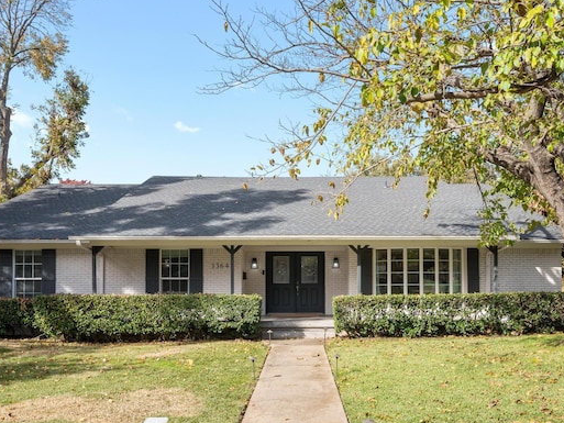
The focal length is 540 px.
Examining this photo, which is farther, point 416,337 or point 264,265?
point 264,265

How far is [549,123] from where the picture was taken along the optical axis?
9.60 metres

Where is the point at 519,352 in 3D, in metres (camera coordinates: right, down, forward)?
(4.88, 2.89, 11.11)

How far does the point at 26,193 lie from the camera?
67.7ft

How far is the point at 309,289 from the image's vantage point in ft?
54.8

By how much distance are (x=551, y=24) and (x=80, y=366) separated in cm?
965

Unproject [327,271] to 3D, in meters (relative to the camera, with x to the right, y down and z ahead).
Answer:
(1.39, 1.87, 16.72)

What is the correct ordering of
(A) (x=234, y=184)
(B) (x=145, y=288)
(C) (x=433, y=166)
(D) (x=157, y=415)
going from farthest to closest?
1. (A) (x=234, y=184)
2. (B) (x=145, y=288)
3. (C) (x=433, y=166)
4. (D) (x=157, y=415)

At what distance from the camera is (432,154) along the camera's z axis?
11.5 m

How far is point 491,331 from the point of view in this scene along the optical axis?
14.0 m

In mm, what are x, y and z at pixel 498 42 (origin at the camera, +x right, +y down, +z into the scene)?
(2434, -1903, 6074)

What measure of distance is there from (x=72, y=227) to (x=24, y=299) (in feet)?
9.05

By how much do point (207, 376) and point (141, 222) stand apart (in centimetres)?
779

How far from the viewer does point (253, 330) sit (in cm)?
1368

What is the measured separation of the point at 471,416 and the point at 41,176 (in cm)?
2965

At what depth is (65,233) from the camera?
16170 millimetres

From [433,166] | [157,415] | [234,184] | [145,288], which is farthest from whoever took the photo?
[234,184]

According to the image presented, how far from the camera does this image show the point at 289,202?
17858 millimetres

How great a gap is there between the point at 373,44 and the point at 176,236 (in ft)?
33.3

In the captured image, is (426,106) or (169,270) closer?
(426,106)

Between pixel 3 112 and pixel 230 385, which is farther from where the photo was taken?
pixel 3 112

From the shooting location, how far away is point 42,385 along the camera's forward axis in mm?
8781

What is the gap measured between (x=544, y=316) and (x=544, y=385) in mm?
6271
